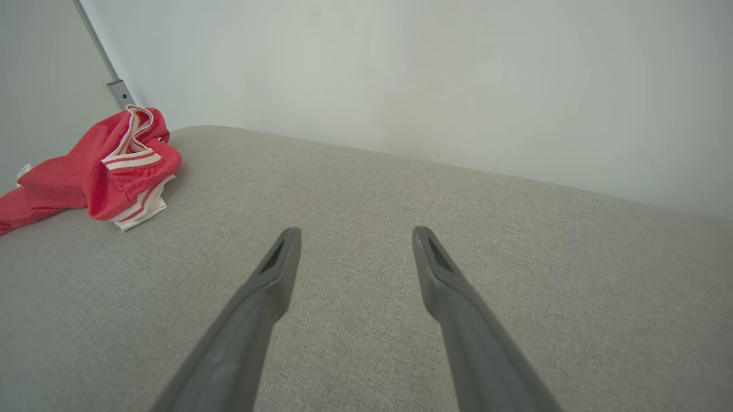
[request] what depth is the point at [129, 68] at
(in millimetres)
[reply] 787 millimetres
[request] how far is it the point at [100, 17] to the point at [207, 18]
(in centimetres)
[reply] 42.6 centimetres
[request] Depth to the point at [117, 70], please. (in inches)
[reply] 31.9 inches
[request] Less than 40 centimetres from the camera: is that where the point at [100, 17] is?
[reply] no
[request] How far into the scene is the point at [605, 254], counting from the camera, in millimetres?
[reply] 233 millimetres
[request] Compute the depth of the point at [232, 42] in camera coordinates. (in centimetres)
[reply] 58.8 centimetres
